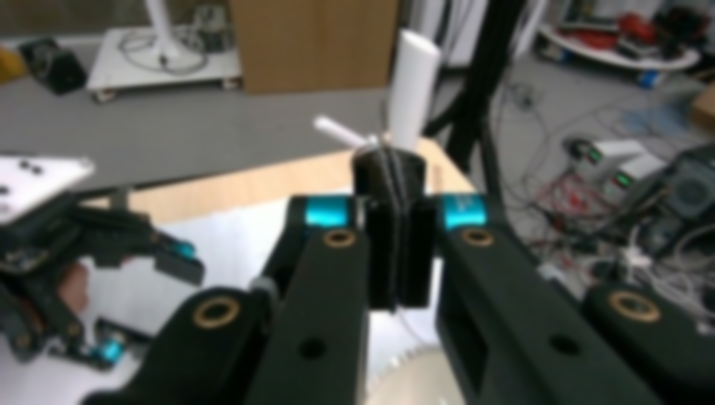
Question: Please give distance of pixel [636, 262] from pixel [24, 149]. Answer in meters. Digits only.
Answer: 2.38

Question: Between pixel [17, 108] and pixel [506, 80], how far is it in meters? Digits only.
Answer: 2.53

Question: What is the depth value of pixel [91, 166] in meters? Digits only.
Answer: 0.24

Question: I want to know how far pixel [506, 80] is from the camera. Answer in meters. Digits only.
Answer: 2.19

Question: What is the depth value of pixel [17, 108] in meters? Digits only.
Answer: 1.68

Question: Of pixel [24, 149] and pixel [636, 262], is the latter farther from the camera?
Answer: no

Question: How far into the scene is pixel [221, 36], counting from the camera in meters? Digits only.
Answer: 1.94

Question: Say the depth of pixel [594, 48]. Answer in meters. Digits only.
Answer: 2.30

